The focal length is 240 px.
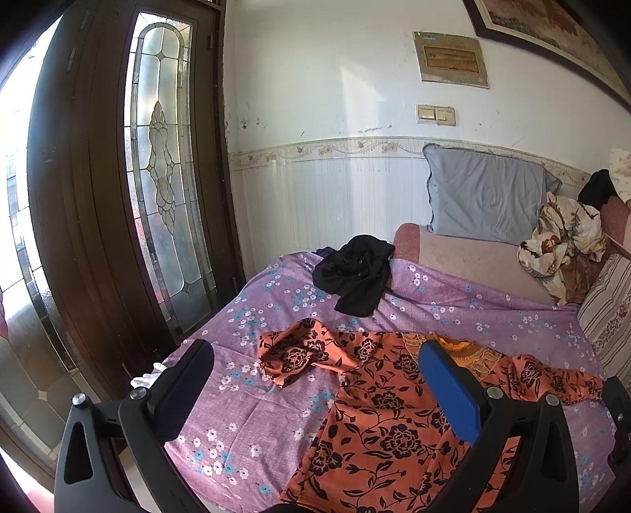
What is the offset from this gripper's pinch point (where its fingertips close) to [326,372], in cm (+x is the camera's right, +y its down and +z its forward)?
(2.7, 19.1, 37.9)

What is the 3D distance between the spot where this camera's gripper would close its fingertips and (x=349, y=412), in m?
0.350

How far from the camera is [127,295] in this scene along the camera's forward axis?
2.261ft

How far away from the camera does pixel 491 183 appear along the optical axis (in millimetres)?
698

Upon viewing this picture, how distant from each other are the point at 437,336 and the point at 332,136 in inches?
35.52

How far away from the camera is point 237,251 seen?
1.270 metres

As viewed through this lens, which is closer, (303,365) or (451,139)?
(303,365)

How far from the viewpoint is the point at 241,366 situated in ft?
1.767

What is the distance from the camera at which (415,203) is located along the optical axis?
3.093 feet

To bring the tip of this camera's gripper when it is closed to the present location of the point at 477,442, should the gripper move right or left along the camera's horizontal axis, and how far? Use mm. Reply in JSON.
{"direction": "right", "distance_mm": 45}

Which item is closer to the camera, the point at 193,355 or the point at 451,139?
the point at 193,355

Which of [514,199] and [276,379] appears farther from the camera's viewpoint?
[514,199]

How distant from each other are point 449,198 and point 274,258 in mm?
950

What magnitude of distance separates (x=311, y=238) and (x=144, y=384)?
978 millimetres

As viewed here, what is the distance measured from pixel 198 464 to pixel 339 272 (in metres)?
0.680

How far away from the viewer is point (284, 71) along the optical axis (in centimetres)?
88.2

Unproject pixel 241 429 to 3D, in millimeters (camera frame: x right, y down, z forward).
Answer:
(-139, 299, 375)

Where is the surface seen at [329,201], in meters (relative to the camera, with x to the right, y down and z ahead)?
(0.071, -0.327, 1.093)

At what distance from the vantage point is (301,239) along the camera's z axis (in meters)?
1.237

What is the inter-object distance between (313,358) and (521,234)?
2.938 ft

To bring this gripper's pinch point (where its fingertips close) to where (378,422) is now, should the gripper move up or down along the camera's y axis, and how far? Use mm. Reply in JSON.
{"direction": "down", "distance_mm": 236}

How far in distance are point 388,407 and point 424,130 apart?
3.242 ft

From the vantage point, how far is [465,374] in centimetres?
7.5

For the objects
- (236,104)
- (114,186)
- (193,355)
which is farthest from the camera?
(236,104)

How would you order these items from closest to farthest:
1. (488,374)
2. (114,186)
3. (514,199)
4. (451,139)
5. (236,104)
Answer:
(488,374) → (114,186) → (514,199) → (451,139) → (236,104)

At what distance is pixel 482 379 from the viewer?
427 millimetres

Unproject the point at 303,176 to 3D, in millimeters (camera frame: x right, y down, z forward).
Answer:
(-55, -452, 1090)
